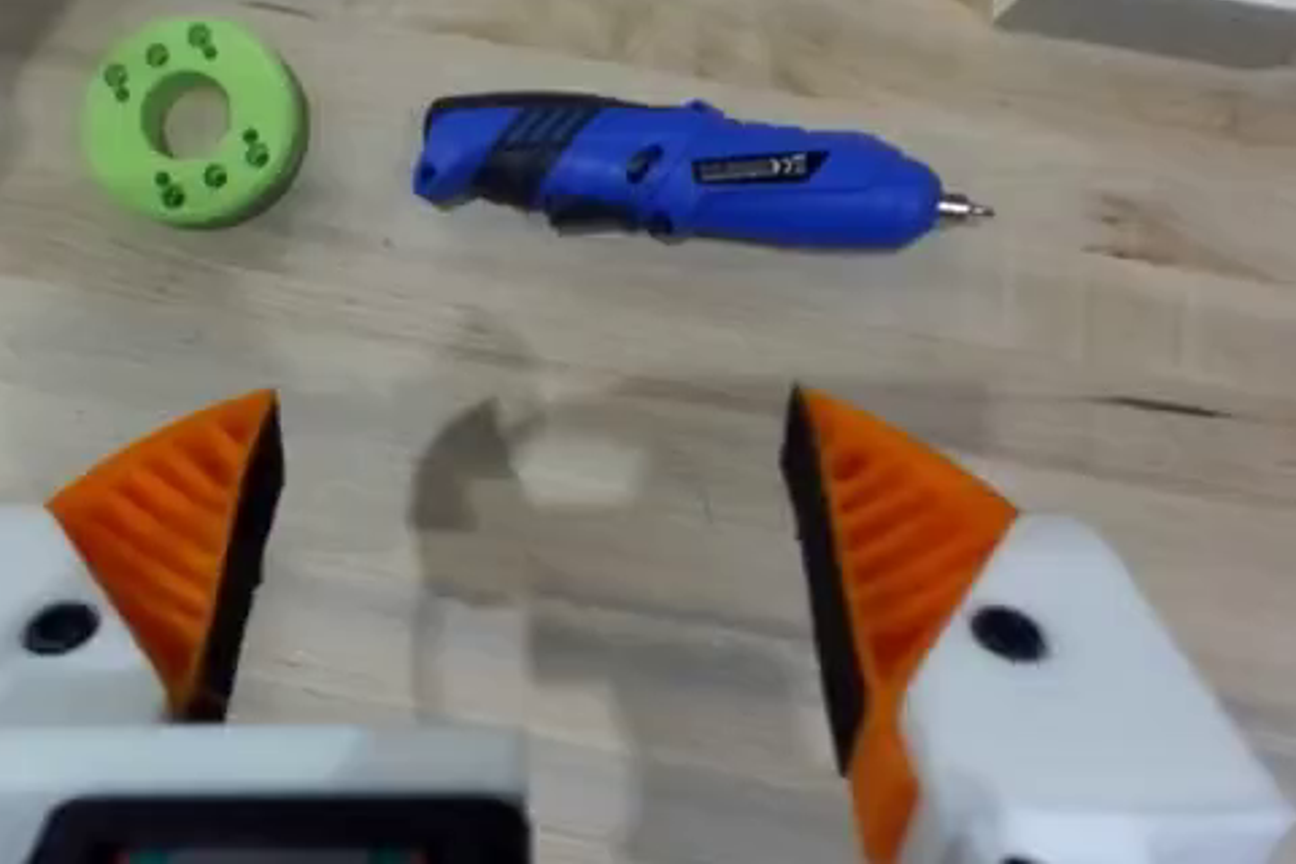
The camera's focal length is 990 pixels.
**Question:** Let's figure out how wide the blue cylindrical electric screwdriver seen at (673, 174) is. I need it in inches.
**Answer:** about 1.9 in

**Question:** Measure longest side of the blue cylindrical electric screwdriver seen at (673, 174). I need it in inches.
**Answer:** about 7.8 in

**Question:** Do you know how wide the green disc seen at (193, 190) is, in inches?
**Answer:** about 3.6 in

